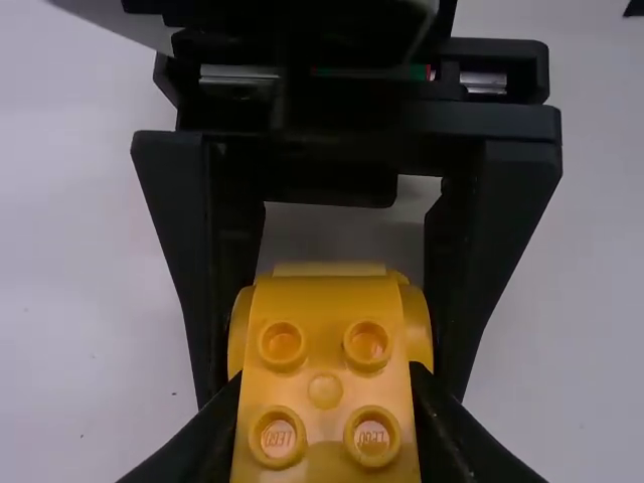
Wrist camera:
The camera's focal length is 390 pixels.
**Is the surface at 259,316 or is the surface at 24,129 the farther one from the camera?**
It would be the surface at 24,129.

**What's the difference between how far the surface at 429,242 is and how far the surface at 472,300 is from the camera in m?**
About 0.039 m.

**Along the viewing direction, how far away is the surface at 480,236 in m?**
0.090 m.

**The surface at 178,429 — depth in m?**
0.121 m, roughly.

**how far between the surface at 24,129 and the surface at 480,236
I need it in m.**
About 0.226 m apart.

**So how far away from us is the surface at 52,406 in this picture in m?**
0.125 m.

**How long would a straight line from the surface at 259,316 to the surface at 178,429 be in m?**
~0.064 m

